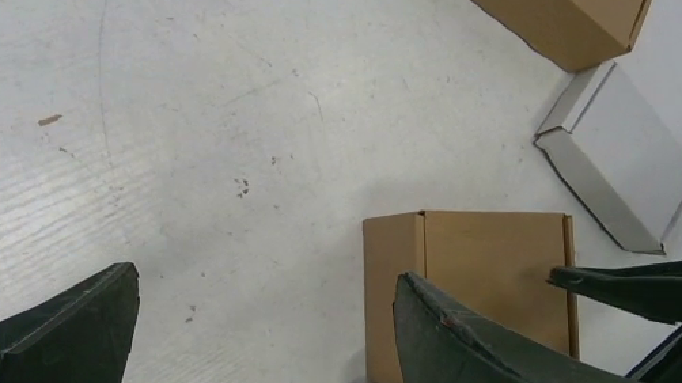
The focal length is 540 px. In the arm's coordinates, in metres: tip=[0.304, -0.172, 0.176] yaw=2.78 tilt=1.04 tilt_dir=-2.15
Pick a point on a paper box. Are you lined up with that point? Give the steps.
Paper box: at (491, 260)
Where the gripper would land if it went straight down: (176, 279)
Offset right in the image: about 0.165 m
Offset up in the image: about 0.012 m
Image right, in the arm's axes = (cos(yaw), sin(yaw)) = (cos(2.78), sin(2.78)) = (-0.935, 0.354)
Image up, in the arm's axes = (-sin(yaw), cos(yaw)) = (-0.354, -0.935)
Move = offset right * image right + offset up * image up = 0.165 * (-0.935, 0.354) + 0.012 * (-0.354, -0.935) = (-0.159, 0.047) m
Goal = tip + move = (0.304, -0.172) + (-0.159, 0.047) = (0.145, -0.125) m
Distance to move = sqrt((-0.159)^2 + 0.047^2) = 0.166 m
Lined up (within 0.02 m)? 0.166 >= 0.02, so no
